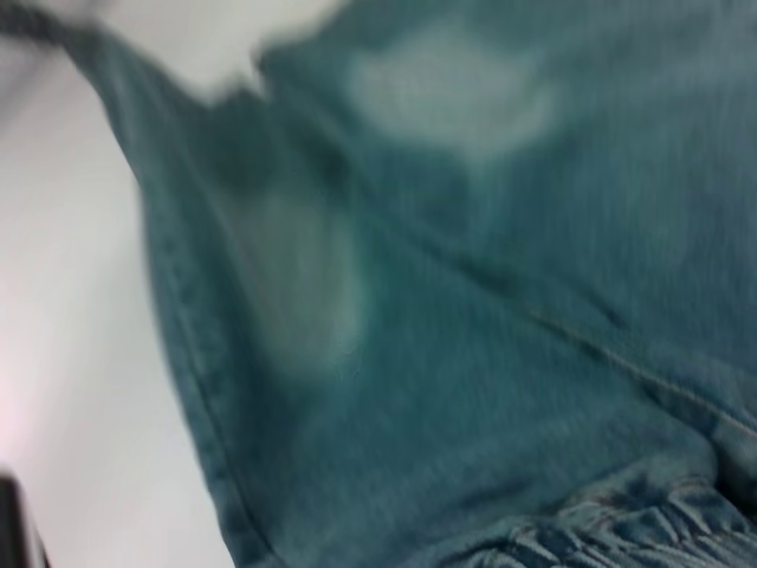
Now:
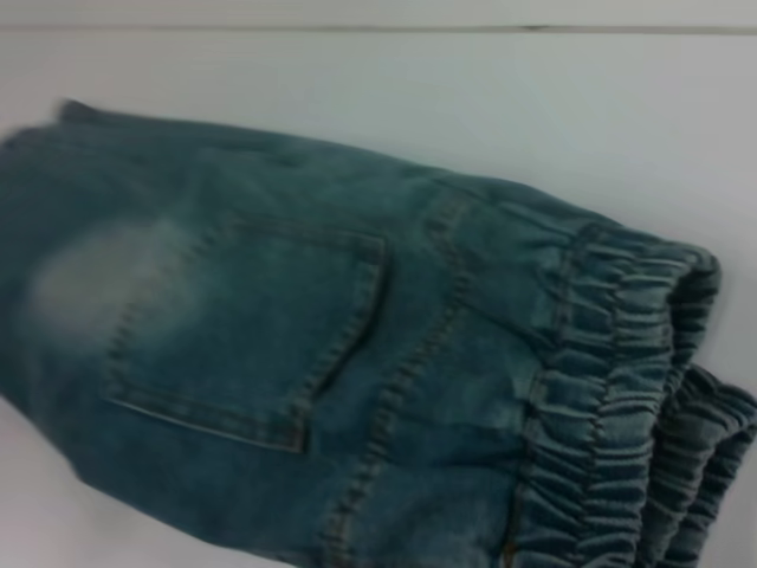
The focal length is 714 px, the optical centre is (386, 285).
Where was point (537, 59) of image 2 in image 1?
out of view
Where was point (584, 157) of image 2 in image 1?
out of view
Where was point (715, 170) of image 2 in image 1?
out of view
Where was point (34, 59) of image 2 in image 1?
out of view
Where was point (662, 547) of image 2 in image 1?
out of view
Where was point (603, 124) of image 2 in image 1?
out of view
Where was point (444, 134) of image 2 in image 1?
out of view
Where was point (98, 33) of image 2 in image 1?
out of view
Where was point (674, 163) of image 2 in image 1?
out of view
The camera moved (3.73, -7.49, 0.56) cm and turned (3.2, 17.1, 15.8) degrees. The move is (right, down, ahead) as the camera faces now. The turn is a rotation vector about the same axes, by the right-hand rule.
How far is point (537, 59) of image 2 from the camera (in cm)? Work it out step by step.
Same point in image 1: out of view, so can't triangulate
Depth ~ 38.7 cm
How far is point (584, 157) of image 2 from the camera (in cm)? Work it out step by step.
Same point in image 1: out of view, so can't triangulate
Depth ~ 34.7 cm
